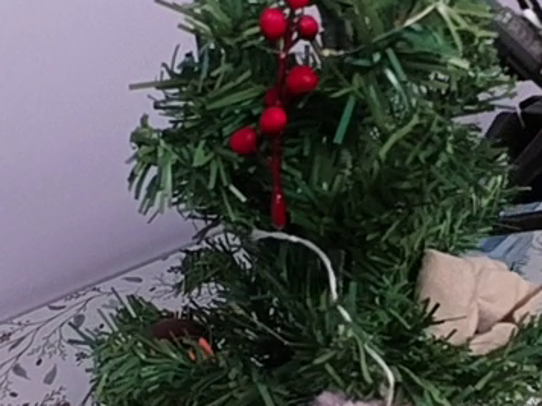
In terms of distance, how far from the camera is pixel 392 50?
0.443 feet

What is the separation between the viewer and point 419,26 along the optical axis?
0.430 ft

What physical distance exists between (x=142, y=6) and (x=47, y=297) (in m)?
0.38

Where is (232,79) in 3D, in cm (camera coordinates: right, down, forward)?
(-1.2, -3.8, 15.6)

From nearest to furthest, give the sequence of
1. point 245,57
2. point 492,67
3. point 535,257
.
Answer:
point 245,57, point 492,67, point 535,257

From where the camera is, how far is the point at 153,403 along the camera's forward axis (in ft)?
0.60

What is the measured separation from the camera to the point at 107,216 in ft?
2.16

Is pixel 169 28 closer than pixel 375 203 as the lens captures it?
No

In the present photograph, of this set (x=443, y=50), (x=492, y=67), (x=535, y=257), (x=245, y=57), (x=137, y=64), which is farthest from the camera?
(x=535, y=257)

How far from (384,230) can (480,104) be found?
65 mm

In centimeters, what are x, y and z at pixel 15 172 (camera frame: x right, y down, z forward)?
(-29.9, -3.5, 55.9)

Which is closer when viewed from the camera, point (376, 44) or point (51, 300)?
point (376, 44)

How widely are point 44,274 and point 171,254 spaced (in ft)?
0.58

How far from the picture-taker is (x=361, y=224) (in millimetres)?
171

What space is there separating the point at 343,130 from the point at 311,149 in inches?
1.18

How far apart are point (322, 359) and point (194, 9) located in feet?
0.35

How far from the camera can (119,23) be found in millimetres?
583

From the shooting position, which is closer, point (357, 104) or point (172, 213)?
point (357, 104)

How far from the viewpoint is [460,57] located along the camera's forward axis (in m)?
0.13

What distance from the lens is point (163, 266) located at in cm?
68.3

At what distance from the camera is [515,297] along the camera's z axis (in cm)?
24.9

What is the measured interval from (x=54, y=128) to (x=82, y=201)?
102 millimetres

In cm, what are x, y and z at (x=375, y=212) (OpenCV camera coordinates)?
(3.4, 0.3, 16.7)
